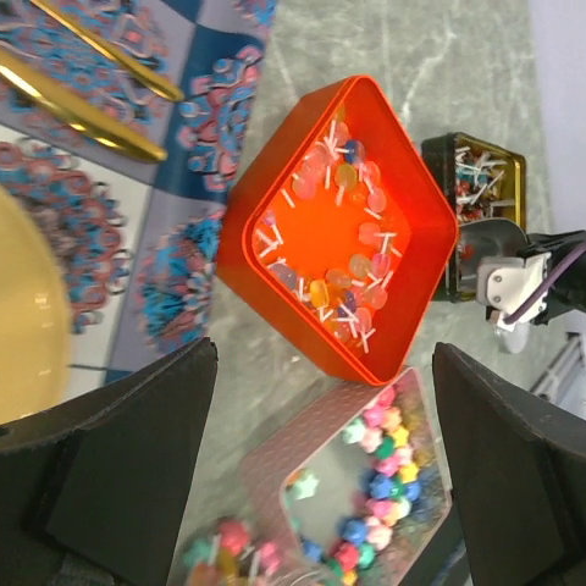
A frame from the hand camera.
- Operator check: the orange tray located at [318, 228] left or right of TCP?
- Left.
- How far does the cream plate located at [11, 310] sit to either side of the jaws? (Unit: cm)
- Left 16.3 centimetres.
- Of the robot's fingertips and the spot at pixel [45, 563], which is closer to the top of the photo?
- The robot's fingertips.
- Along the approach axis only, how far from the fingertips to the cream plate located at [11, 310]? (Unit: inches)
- 2.5 inches.
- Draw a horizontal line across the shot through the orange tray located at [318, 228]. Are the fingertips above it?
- No.
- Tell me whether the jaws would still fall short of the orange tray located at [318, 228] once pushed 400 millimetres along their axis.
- No.
